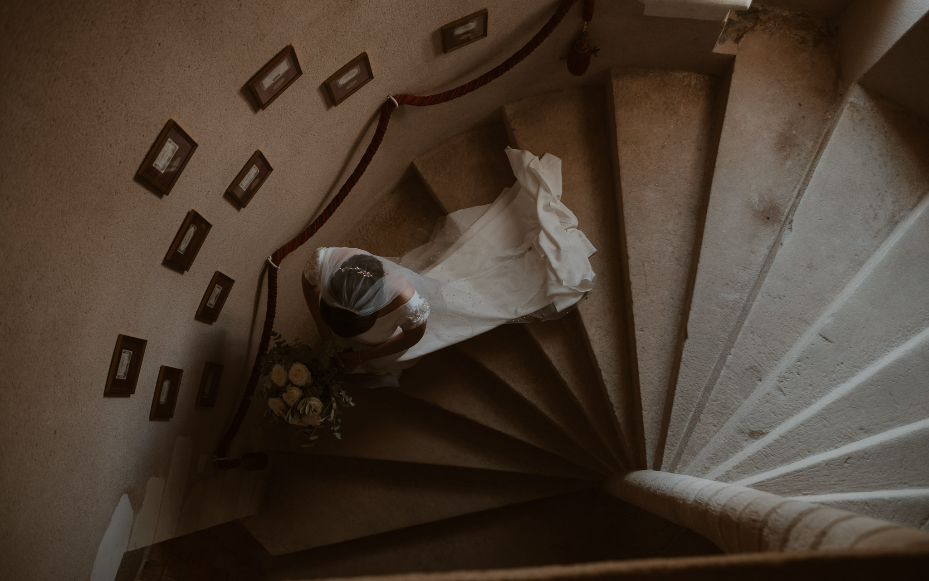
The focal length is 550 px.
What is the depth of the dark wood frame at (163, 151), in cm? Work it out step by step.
Edges: (183, 129), (149, 183)
Actual size ≈ 19.8 cm
Apparent size = √((183 - 149)² + (183 - 129)²) = 64 px
Depth = focal length · actual size / apparent size = 550 · 19.8 / 64 = 170.2 cm
